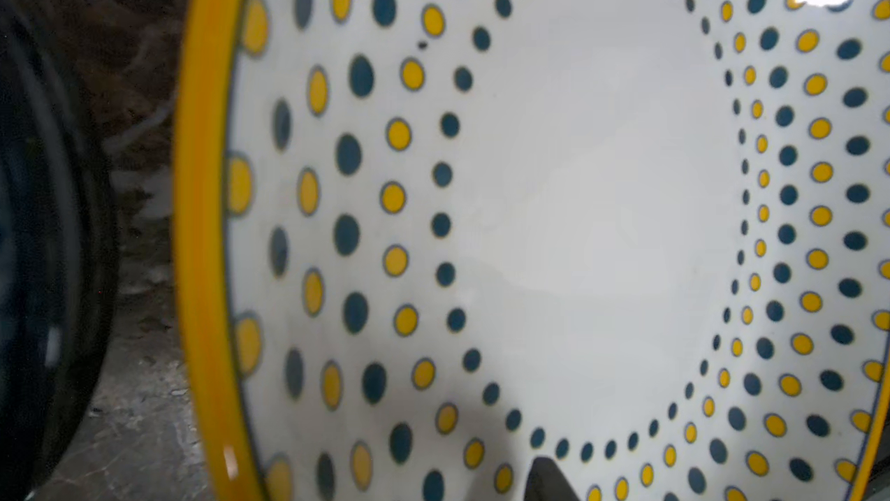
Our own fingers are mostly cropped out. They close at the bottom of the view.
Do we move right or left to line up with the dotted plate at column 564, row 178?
Right, I think.
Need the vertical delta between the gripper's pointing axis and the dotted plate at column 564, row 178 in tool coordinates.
Nudge it 0.041 m up.
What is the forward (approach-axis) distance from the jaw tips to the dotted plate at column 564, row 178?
Approx. 0.054 m.
